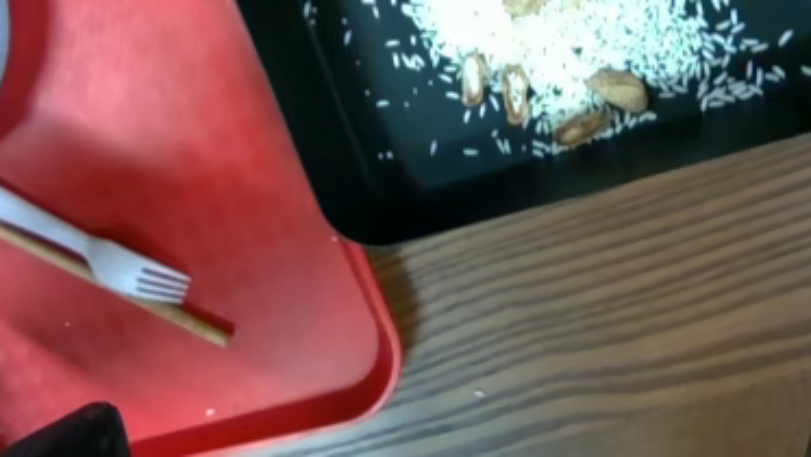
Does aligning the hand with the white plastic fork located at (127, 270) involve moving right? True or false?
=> False.
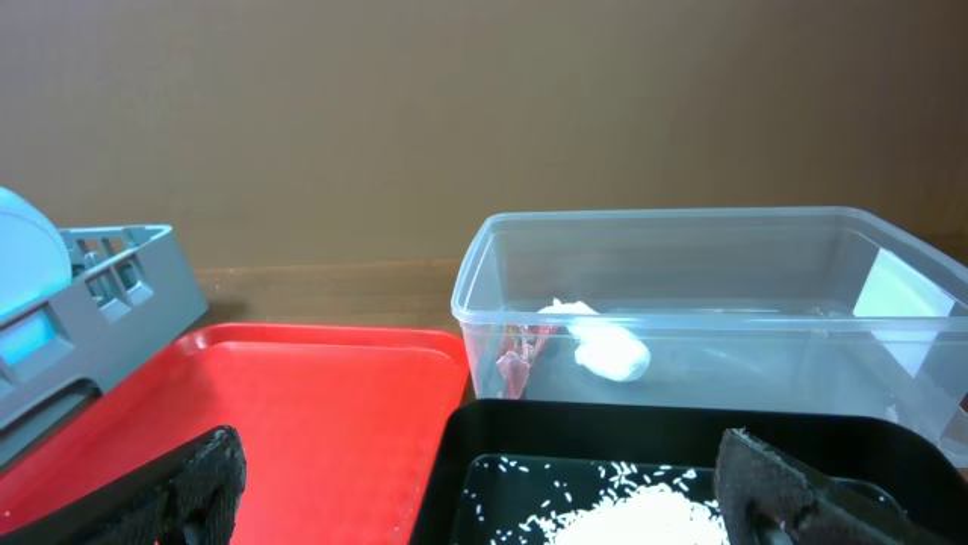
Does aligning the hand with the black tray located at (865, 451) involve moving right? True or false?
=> True.
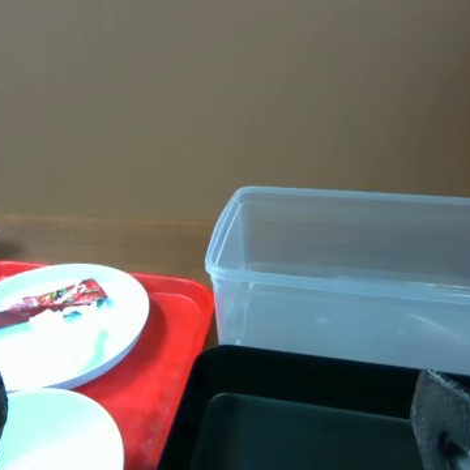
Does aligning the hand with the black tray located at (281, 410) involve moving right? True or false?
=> True.
